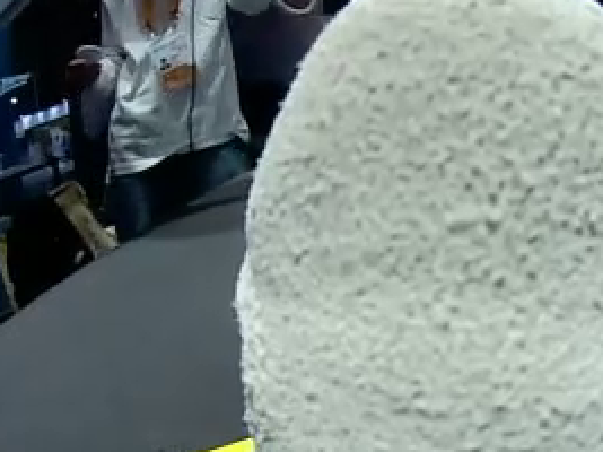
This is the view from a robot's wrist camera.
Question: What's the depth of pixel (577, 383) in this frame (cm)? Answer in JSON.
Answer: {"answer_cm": 4.3}

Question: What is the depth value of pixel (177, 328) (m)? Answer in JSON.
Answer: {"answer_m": 0.275}

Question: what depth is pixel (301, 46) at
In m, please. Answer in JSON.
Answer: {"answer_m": 2.602}

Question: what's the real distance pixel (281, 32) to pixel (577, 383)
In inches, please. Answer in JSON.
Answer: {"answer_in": 111.1}

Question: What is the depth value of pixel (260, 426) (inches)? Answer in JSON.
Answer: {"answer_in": 2.4}

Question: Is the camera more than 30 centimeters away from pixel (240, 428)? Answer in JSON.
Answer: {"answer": false}

